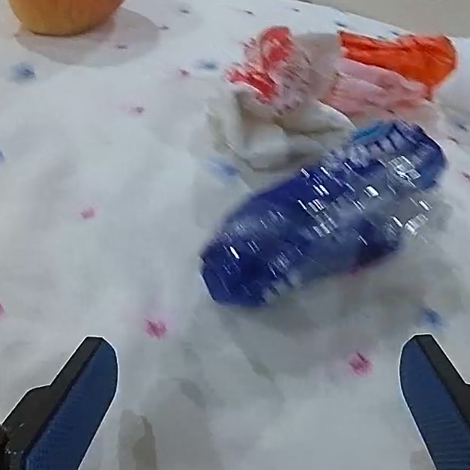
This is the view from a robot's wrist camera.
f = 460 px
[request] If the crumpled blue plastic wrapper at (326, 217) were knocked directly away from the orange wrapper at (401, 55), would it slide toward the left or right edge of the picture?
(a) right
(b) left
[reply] b
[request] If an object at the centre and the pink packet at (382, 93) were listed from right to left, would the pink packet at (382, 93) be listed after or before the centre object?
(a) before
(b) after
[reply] a
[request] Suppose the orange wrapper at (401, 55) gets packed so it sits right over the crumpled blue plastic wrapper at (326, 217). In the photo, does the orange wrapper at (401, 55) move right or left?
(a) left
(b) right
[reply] a
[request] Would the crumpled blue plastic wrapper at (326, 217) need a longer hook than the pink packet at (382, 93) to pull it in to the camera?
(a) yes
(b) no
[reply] b
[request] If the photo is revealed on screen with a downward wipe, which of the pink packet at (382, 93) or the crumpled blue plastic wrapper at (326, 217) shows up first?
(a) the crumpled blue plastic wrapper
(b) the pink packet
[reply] b
